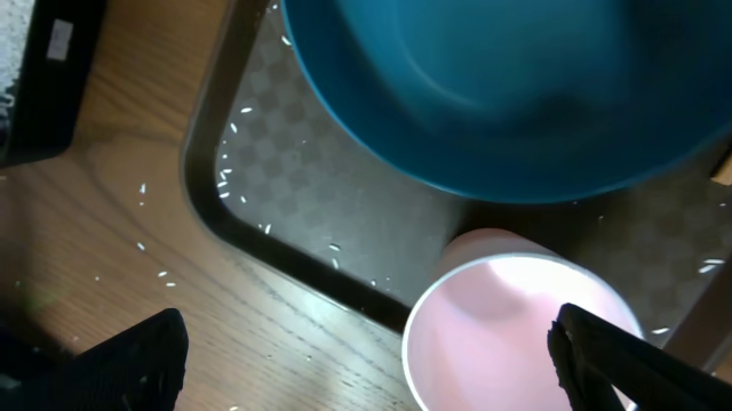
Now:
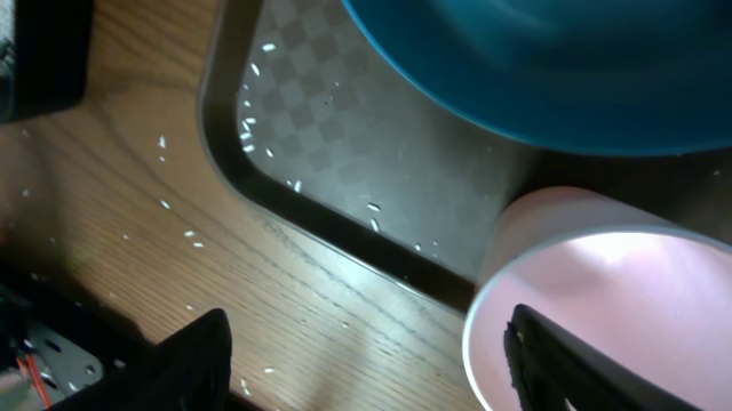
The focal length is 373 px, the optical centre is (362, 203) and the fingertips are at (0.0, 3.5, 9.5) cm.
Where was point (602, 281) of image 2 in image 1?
[524, 308]
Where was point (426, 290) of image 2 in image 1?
[381, 321]
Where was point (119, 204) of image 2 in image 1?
[94, 247]
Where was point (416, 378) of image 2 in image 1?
[375, 408]
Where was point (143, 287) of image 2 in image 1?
[110, 328]
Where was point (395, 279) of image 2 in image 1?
[352, 310]
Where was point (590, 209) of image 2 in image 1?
[505, 243]
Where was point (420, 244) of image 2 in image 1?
[375, 280]
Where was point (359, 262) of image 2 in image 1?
[320, 295]
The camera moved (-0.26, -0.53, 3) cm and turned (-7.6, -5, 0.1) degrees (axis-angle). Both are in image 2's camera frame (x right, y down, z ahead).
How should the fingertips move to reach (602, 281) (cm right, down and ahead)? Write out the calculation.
Match in image 1: (524, 308)
Lens distortion: small
Corrected for the turn = (524, 308) rotated by (7.6, 5, -0.1) degrees = (559, 259)
Parallax in x = 559 − 602 = -43 px
Pixels from centre = 559 − 362 = 197 px
Depth = (focal length × move right − pixels from centre × move ahead) ÷ parallax = (373 × (-0.26) − 197 × 3) ÷ (-43) = (-96.98 − 591) ÷ (-43) = -687.98 ÷ (-43) = 16.0 cm
Right of the camera = (x − centre x) × depth ÷ focal length = (602 − 362) × 16.0 ÷ 373 = 10.3 cm
Down from the camera = (y − centre y) × depth ÷ focal length = (281 − 203) × 16.0 ÷ 373 = 3.3 cm
Offset = (right, down, depth) − fingertips = (10.3, 3.3, 16.0) − (0.0, 3.5, 9.5) = (10.3, -0.2, 6.5) cm
Between the fingers? no
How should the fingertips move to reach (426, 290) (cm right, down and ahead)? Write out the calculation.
Match in image 1: (381, 321)
Lens distortion: small
Corrected for the turn = (381, 321) rotated by (7.6, 5, -0.1) degrees = (413, 269)
Parallax in y = 269 − 290 = -21 px
Pixels from centre = 269 − 203 = 66 px
Depth = (focal length × move down − pixels from centre × move ahead) ÷ parallax = (373 × (-0.53) − 66 × 3) ÷ (-21) = (-197.69 − 198) ÷ (-21) = -395.69 ÷ (-21) = 18.8 cm
Right of the camera = (x − centre x) × depth ÷ focal length = (426 − 362) × 18.8 ÷ 373 = 3.2 cm
Down from the camera = (y − centre y) × depth ÷ focal length = (290 − 203) × 18.8 ÷ 373 = 4.4 cm
Offset = (right, down, depth) − fingertips = (3.2, 4.4, 18.8) − (0.0, 3.5, 9.5) = (3.2, 0.9, 9.3) cm
Between the fingers? no
